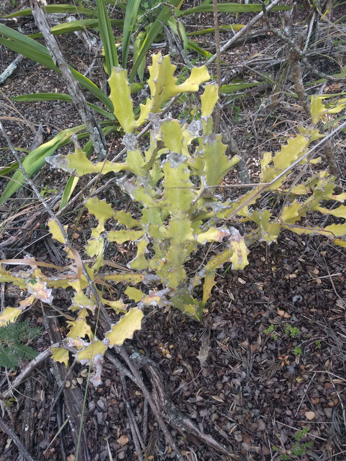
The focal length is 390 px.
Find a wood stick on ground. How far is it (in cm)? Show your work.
Position in the image: (171, 407)
Edge pixels: (128, 348), (236, 458)
Span in the image = √((236 - 128)² + (458 - 348)²) = 154 px
Actual span ≈ 30.1 cm
Depth = focal length × actual span / span in the image = 390 × 30.1 / 154 = 76.2 cm
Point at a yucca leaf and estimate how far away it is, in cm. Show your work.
Position in the image: (230, 8)
Edge pixels: (176, 13), (291, 7)
Span in the image = √((291 - 176)² + (13 - 7)²) = 115 px
Actual span ≈ 34.5 cm
Depth = focal length × actual span / span in the image = 390 × 34.5 / 115 = 117.0 cm
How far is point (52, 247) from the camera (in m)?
1.00
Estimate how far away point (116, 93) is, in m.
0.64
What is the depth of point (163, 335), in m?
0.86
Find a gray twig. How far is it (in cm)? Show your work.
Position in the image: (150, 402)
Edge pixels: (121, 346), (180, 458)
Span in the image = √((180 - 121)² + (458 - 346)²) = 127 px
Actual span ≈ 25.0 cm
Depth = focal length × actual span / span in the image = 390 × 25.0 / 127 = 76.8 cm
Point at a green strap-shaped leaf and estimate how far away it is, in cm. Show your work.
Position in the image: (59, 98)
Edge pixels: (11, 98), (114, 116)
Span in the image = √((114 - 11)² + (116 - 98)²) = 105 px
Actual span ≈ 29.8 cm
Depth = focal length × actual span / span in the image = 390 × 29.8 / 105 = 110.7 cm
